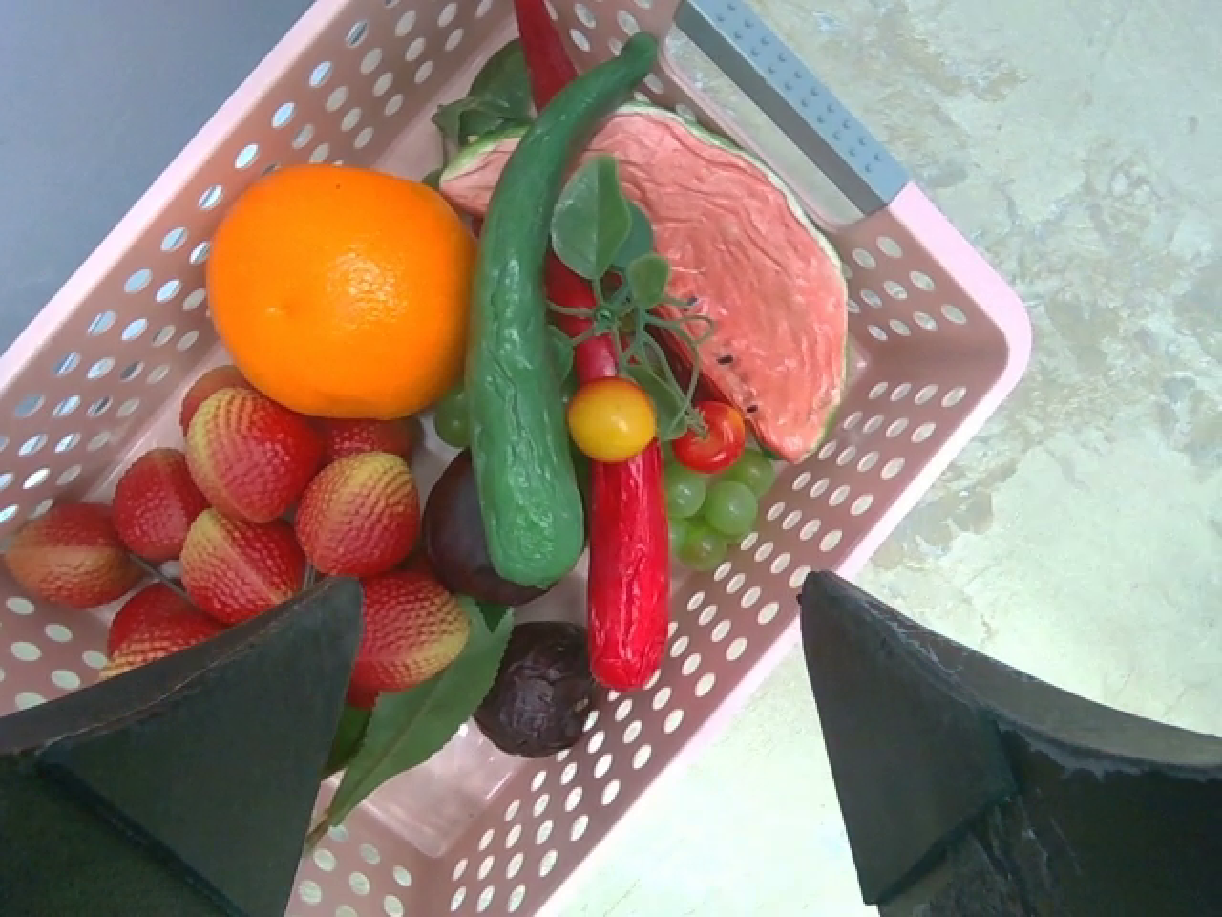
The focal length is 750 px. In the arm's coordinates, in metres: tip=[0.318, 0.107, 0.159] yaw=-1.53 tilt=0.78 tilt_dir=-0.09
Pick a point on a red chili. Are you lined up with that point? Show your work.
Red chili: pixel (627, 554)
Spot straight below the gripper: (564, 549)
Gap right in the picture ≈ 0.020 m
Gap up in the picture ≈ -0.006 m
Picture right, in the arm's axes = (cos(yaw), sin(yaw)) = (cos(-1.53), sin(-1.53)) = (0.041, -0.999)
Picture up, in the arm's axes = (-sin(yaw), cos(yaw)) = (0.999, 0.041)
Move = gap right × picture right + gap up × picture up = 0.020 × (0.041, -0.999) + (-0.006) × (0.999, 0.041) = (-0.005, -0.020) m
Goal = tip + move = (0.318, 0.107) + (-0.005, -0.020) = (0.313, 0.087) m
Distance to move = √((-0.005)² + (-0.020)²) = 0.021 m
Lined up (within 0.02 m)? 0.021 ≥ 0.02, so no
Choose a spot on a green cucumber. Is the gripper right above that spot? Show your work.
Green cucumber: pixel (520, 363)
Spot straight below the gripper: (564, 549)
Gap right in the picture ≈ -0.012 m
Gap up in the picture ≈ 0.049 m
Picture right, in the arm's axes = (cos(yaw), sin(yaw)) = (cos(-1.53), sin(-1.53)) = (0.041, -0.999)
Picture up, in the arm's axes = (-sin(yaw), cos(yaw)) = (0.999, 0.041)
Move = gap right × picture right + gap up × picture up = -0.012 × (0.041, -0.999) + 0.049 × (0.999, 0.041) = (0.048, 0.014) m
Goal = tip + move = (0.318, 0.107) + (0.048, 0.014) = (0.366, 0.121) m
Distance to move = √(0.048² + 0.014²) = 0.050 m
Lined up (within 0.02 m)? 0.050 ≥ 0.02, so no
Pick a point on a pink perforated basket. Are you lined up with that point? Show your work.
Pink perforated basket: pixel (917, 363)
Spot straight below the gripper: (564, 549)
Gap right in the picture ≈ 0.126 m
Gap up in the picture ≈ 0.055 m
Picture right, in the arm's axes = (cos(yaw), sin(yaw)) = (cos(-1.53), sin(-1.53)) = (0.041, -0.999)
Picture up, in the arm's axes = (-sin(yaw), cos(yaw)) = (0.999, 0.041)
Move = gap right × picture right + gap up × picture up = 0.126 × (0.041, -0.999) + 0.055 × (0.999, 0.041) = (0.060, -0.124) m
Goal = tip + move = (0.318, 0.107) + (0.060, -0.124) = (0.378, -0.017) m
Distance to move = √(0.060² + (-0.124)²) = 0.138 m
Lined up (within 0.02 m)? 0.138 ≥ 0.02, so no
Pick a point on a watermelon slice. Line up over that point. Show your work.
Watermelon slice: pixel (736, 268)
Spot straight below the gripper: (564, 549)
Gap right in the picture ≈ 0.056 m
Gap up in the picture ≈ 0.083 m
Picture right, in the arm's axes = (cos(yaw), sin(yaw)) = (cos(-1.53), sin(-1.53)) = (0.041, -0.999)
Picture up, in the arm's axes = (-sin(yaw), cos(yaw)) = (0.999, 0.041)
Move = gap right × picture right + gap up × picture up = 0.056 × (0.041, -0.999) + 0.083 × (0.999, 0.041) = (0.085, -0.053) m
Goal = tip + move = (0.318, 0.107) + (0.085, -0.053) = (0.403, 0.054) m
Distance to move = √(0.085² + (-0.053)²) = 0.100 m
Already lined up (within 0.02 m)? 0.100 ≥ 0.02, so no
